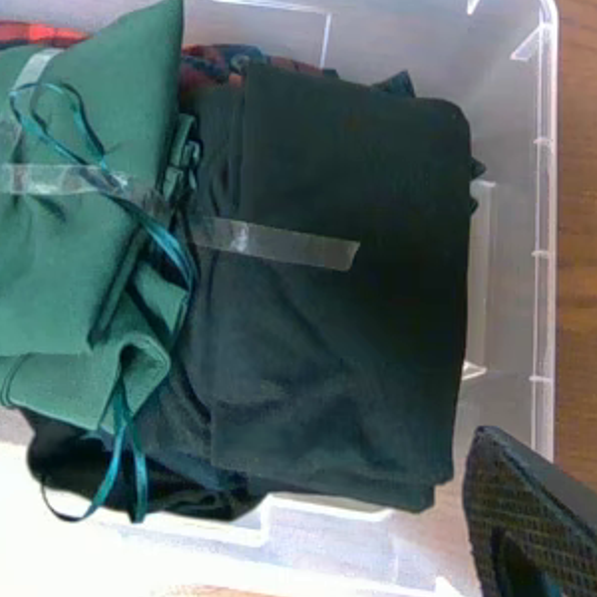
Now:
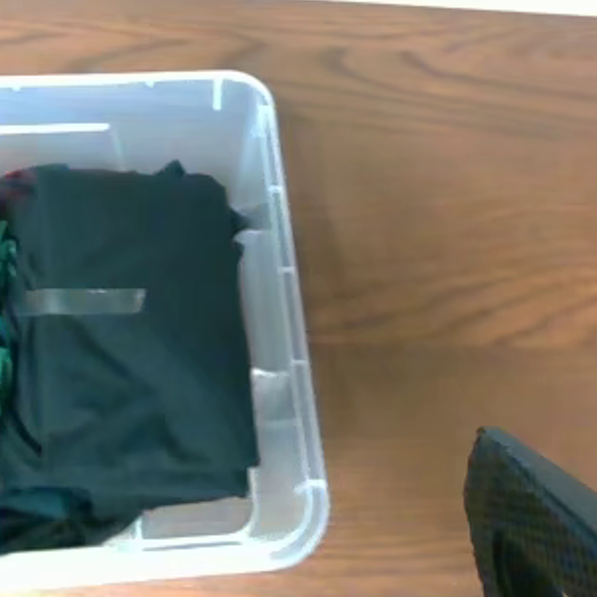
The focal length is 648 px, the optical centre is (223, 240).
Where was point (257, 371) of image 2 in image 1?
[469, 364]
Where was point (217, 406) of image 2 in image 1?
[422, 406]
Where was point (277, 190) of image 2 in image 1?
[547, 142]
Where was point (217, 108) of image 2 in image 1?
[469, 11]
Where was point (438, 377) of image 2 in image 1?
out of view
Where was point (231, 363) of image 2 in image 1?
[447, 354]
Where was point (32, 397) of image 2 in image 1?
[205, 351]
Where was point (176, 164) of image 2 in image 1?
[404, 77]
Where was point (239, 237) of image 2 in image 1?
[472, 190]
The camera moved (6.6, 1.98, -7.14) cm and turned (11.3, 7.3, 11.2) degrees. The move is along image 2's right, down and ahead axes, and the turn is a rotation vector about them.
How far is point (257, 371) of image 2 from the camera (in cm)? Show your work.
Match in image 1: (469, 364)
Lens distortion: small
Corrected for the turn = (469, 364) rotated by (-11.3, -7.3, -11.2) degrees = (420, 450)
Parallax in x = 420 - 257 = 163 px
Pixels from centre = 420 - 223 = 197 px
Depth = (focal length · move right - pixels from centre · move ahead) / parallax = (648 · 6.6 - 197 · (-7.14)) / 163 = (4276.8 - (-1406.58)) / 163 = 5683.38 / 163 = 34.9 cm
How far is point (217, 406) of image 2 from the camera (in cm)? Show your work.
Match in image 1: (422, 406)
Lens distortion: small
Corrected for the turn = (422, 406) rotated by (-11.3, -7.3, -11.2) degrees = (387, 506)
Parallax in x = 387 - 217 = 170 px
Pixels from centre = 387 - 223 = 164 px
Depth = (focal length · move right - pixels from centre · move ahead) / parallax = (648 · 6.6 - 164 · (-7.14)) / 170 = (4276.8 - (-1170.96)) / 170 = 5447.76 / 170 = 32.0 cm
